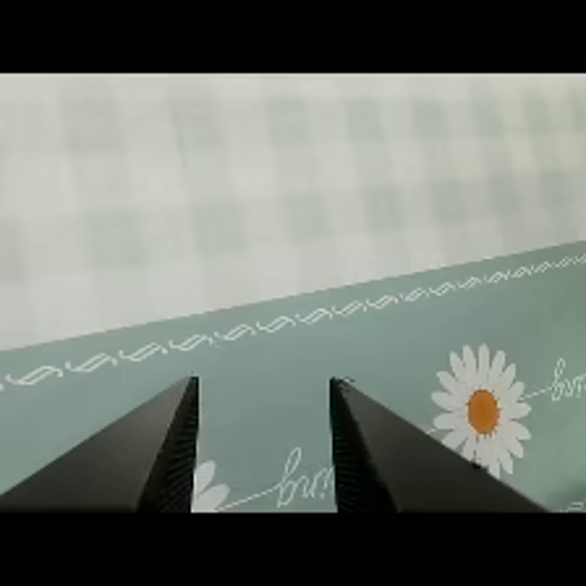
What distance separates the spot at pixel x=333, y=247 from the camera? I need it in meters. Looks like 0.498 meters.
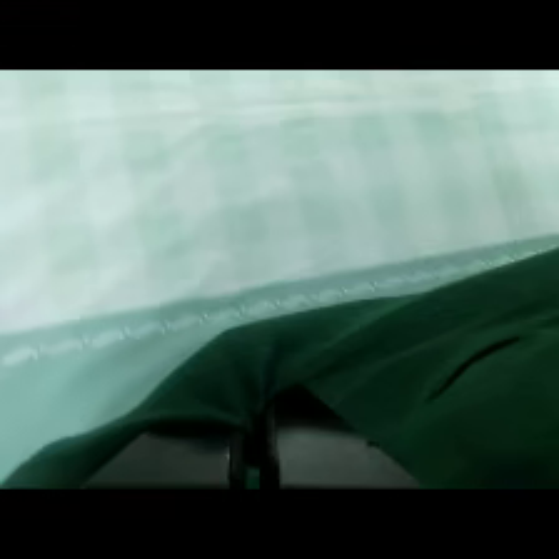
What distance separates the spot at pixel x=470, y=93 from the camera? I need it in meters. Looks like 0.660 meters.
